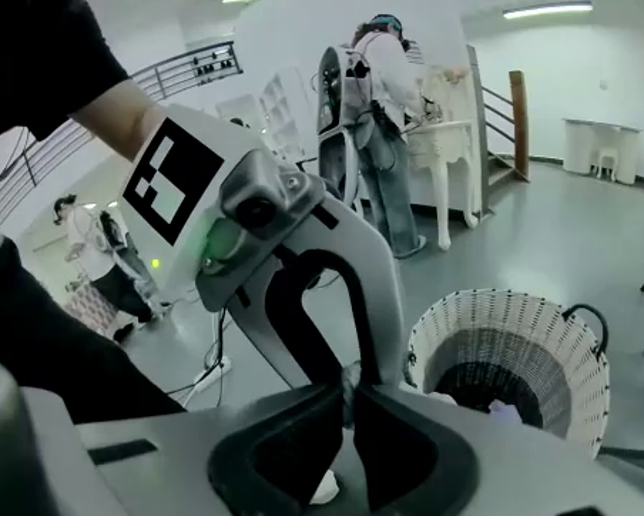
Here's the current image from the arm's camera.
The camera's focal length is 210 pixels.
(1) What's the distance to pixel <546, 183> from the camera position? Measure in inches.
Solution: Roughly 61 in.
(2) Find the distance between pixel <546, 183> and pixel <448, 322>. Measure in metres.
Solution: Roughly 2.60 m.
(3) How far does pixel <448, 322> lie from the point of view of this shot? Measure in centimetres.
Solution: Pixel <448, 322> sits about 47 cm away.
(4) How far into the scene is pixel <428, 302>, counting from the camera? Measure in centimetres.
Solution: The camera is 95 cm from pixel <428, 302>.
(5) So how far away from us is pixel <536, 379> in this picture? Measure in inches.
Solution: About 13 in from the camera.
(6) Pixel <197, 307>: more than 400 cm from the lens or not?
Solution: No.
